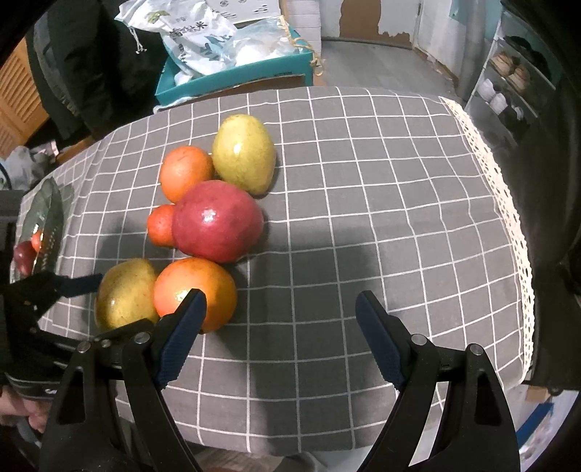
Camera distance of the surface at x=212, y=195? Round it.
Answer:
I'd say 0.16 m.
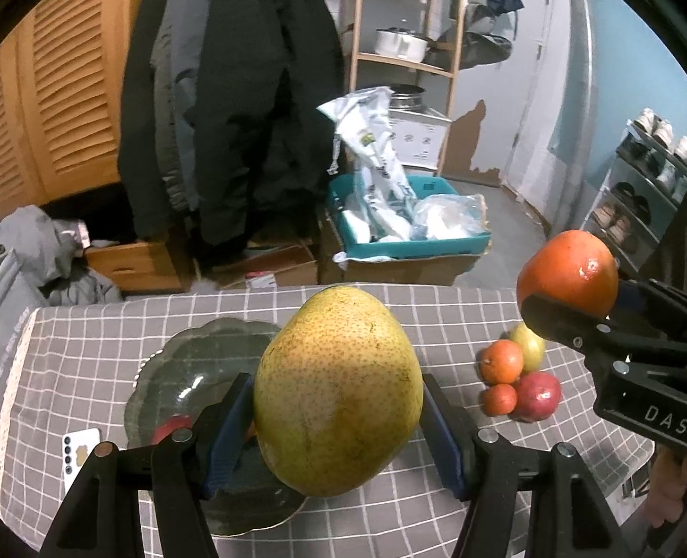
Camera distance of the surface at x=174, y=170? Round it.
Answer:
I'd say 0.48 m.
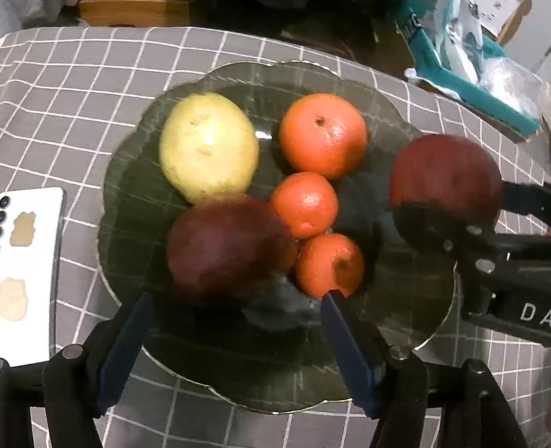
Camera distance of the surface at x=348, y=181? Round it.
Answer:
I'd say 0.24 m.
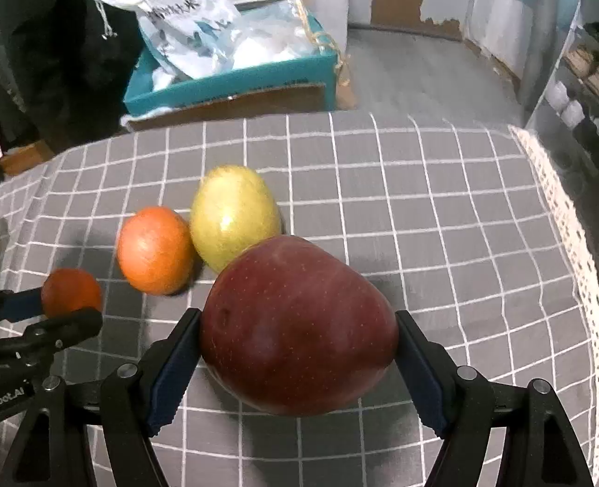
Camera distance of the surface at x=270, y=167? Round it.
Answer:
I'd say 0.25 m.
